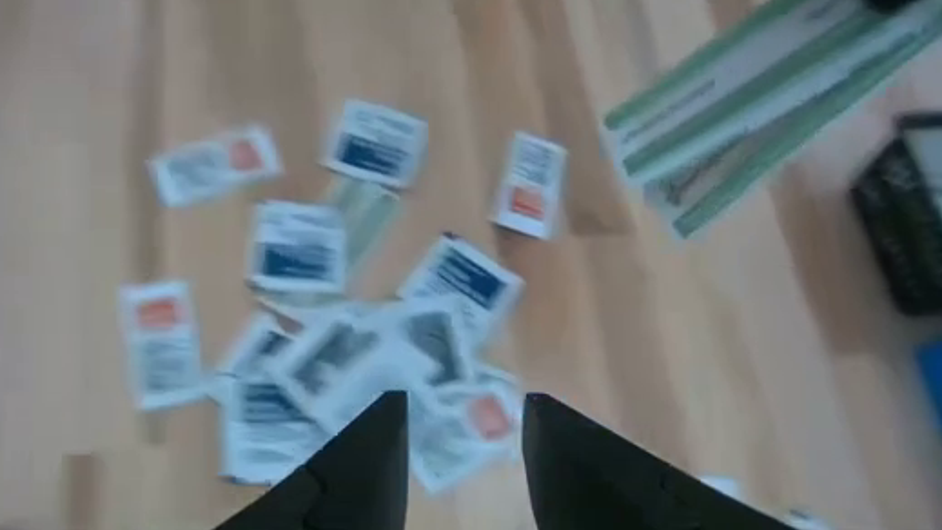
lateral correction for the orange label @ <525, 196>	right
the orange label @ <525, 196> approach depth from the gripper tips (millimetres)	240
